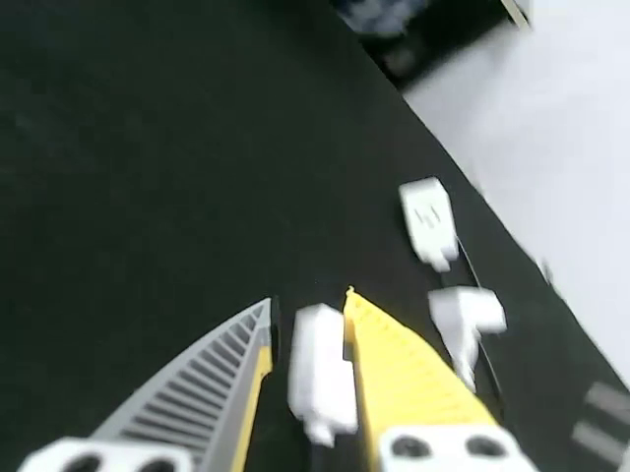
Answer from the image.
what is distance of point (613, 206) to the camera
Measure in cm.

100.4 centimetres

Quick one: depth of point (58, 310)? Measure in cm.

15.5 centimetres

Check whether the distance from the camera to point (627, 116) is below 200 centimetres.

yes

From where this photo was taken, how far away is point (503, 197)? Measure in cm.

124.3 centimetres

Along the viewing direction, how far away is point (582, 339)? Measure in cm.

49.9 centimetres

Between point (31, 353) and point (613, 206), what's the distance? Measure in cm.

116.5 centimetres

At what distance from the camera does point (17, 338) appear? Measure in cm.

14.4 centimetres

